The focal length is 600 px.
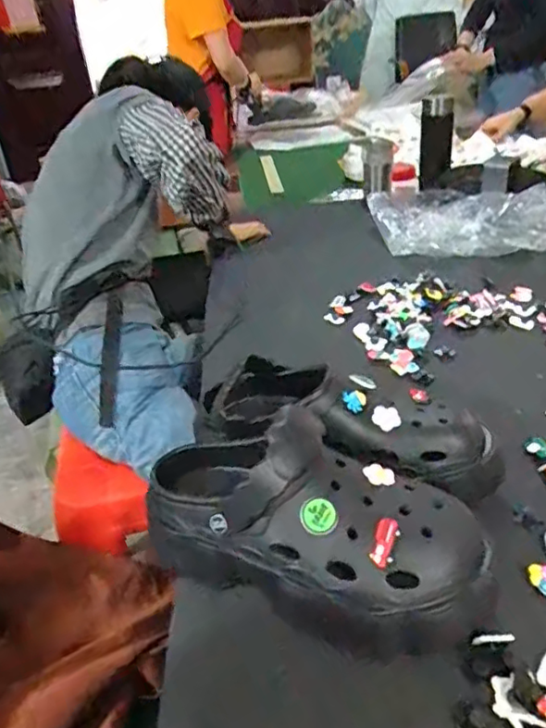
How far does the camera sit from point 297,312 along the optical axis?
4.152 feet

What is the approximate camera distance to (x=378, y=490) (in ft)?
1.464

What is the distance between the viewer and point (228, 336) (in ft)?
4.041

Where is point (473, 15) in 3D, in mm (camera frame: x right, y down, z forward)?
(812, -1411, 2403)

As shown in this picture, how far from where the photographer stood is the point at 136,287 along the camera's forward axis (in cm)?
103.4

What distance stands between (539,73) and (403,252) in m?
1.890

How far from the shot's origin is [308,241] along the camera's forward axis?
1191 mm

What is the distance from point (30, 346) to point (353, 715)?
0.777 metres

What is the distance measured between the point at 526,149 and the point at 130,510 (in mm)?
1347

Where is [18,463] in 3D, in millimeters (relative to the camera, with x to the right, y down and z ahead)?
(-750, 292, 1783)

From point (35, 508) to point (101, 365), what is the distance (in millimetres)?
1017

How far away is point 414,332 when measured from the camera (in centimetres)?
77.5

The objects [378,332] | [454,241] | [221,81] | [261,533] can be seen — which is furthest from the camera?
[221,81]

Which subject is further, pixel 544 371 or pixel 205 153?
pixel 205 153

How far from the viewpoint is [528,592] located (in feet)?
1.477

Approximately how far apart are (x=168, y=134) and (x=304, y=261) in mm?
442

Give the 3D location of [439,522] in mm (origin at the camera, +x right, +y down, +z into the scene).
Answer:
(118, 113, 429)

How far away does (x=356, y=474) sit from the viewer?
45.4cm

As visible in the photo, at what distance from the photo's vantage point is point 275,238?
46.46 inches

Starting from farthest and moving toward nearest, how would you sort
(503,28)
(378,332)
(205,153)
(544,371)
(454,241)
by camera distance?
1. (503,28)
2. (454,241)
3. (205,153)
4. (378,332)
5. (544,371)

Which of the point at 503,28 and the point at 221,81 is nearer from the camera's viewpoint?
the point at 221,81

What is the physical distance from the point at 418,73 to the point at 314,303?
1.541 metres

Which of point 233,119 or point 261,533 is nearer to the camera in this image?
point 261,533
